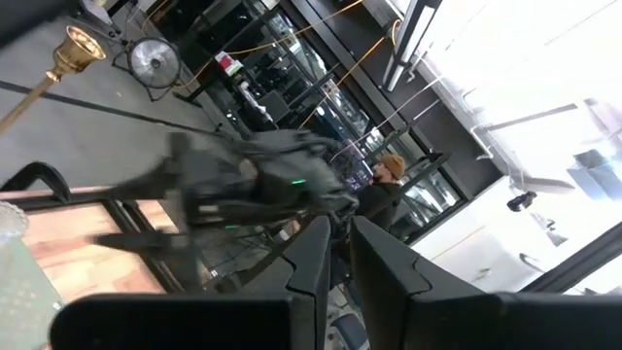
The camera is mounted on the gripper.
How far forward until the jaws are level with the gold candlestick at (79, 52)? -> The gold candlestick at (79, 52) is 16.4 centimeters ahead.
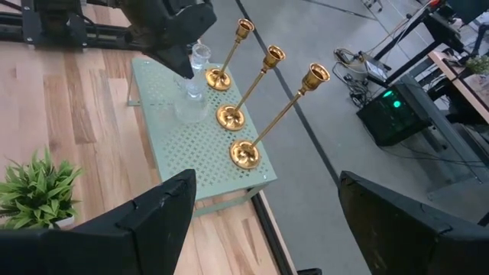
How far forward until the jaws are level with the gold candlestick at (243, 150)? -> The gold candlestick at (243, 150) is 36.8 centimeters ahead.
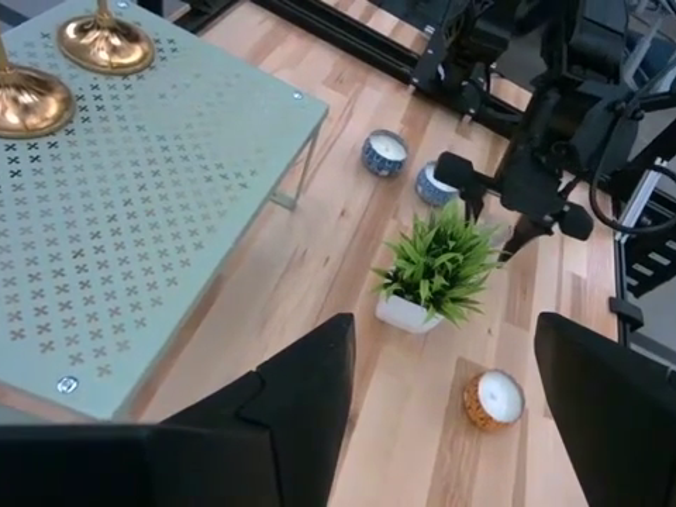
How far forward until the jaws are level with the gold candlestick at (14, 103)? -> The gold candlestick at (14, 103) is 22.1 centimeters ahead.
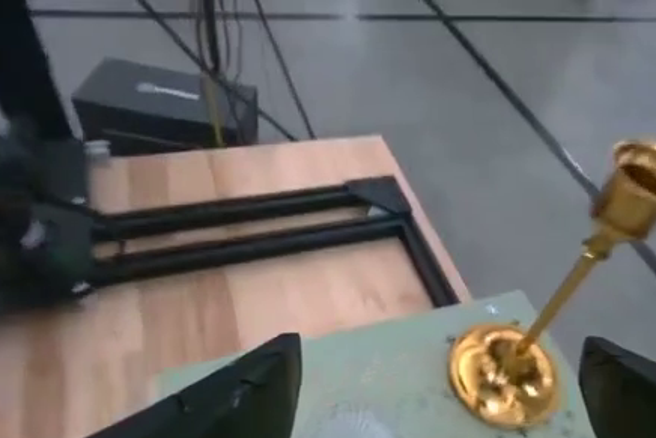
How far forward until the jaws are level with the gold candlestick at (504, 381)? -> The gold candlestick at (504, 381) is 14.1 centimeters ahead.
